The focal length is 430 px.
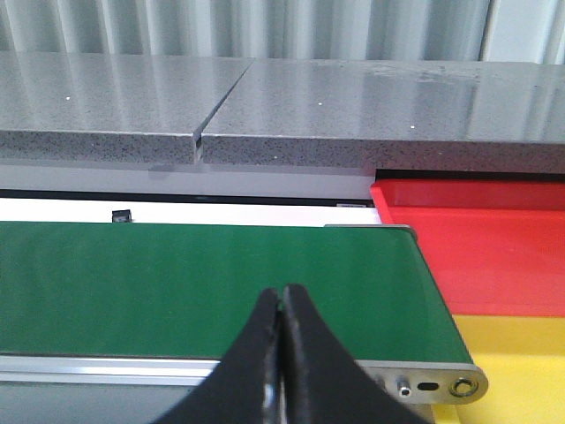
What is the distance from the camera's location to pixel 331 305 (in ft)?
0.940

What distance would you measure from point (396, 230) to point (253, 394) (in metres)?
0.322

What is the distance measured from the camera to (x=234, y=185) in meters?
0.568

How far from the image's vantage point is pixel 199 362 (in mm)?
245

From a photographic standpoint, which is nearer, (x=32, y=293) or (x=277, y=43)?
(x=32, y=293)

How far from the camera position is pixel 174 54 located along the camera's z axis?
1.114 metres

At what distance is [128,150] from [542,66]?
3.024 ft

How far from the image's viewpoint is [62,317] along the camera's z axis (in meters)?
0.275

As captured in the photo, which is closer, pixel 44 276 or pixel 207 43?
pixel 44 276

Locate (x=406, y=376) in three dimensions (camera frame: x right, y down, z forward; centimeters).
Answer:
(7.0, 9.6, 24.0)

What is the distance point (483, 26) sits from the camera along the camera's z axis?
3.391ft

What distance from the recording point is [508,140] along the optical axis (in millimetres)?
505

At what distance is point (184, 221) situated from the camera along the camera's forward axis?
20.64 inches

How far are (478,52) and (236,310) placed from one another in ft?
3.359

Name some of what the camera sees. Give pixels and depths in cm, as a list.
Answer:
- green belt (177, 283): 30.7 cm
- yellow tray (521, 362): 32.8 cm
- red tray (477, 256): 45.9 cm

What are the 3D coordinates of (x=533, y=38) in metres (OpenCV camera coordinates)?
(0.590, -0.379, 1.019)

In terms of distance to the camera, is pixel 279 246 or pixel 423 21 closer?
pixel 279 246

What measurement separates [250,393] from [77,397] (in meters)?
0.237
